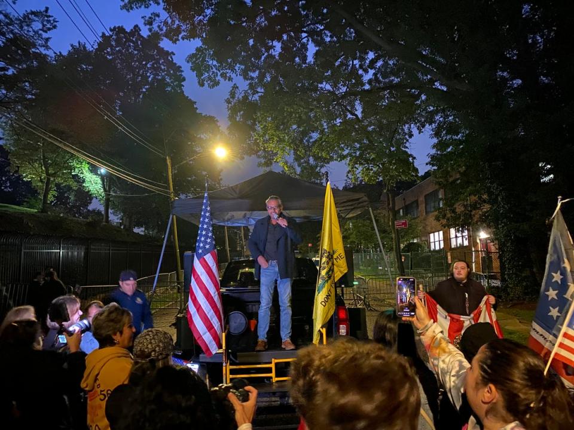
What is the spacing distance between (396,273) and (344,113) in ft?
26.7

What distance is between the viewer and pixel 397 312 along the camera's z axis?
328 cm

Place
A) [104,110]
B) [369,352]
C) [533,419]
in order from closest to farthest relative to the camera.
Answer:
1. [369,352]
2. [533,419]
3. [104,110]

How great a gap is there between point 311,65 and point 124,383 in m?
17.1

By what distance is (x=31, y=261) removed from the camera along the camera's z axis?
13.5 m

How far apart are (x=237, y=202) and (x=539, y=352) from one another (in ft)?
16.9

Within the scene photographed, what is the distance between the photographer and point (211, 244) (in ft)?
18.8

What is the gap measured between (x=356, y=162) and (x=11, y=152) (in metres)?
21.9

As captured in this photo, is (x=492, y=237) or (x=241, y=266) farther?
(x=492, y=237)

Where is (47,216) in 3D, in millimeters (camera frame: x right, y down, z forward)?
(-11157, 70, 18406)

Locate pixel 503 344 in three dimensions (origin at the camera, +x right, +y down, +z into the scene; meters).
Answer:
(1.05, 0.63, 1.91)

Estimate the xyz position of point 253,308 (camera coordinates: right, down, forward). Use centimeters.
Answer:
(-52, 145, 612)

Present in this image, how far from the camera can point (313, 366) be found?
1382 millimetres

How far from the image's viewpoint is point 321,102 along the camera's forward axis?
17625 mm

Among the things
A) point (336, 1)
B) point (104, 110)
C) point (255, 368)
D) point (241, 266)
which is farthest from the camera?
point (104, 110)

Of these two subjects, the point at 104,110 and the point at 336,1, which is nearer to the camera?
the point at 336,1

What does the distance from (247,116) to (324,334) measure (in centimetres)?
1849

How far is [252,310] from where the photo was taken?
20.1 ft

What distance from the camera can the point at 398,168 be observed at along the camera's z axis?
1702 cm

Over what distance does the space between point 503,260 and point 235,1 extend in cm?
1442

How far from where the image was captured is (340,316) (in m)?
5.44

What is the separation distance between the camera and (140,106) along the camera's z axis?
36.0 metres

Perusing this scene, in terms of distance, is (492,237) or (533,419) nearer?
(533,419)
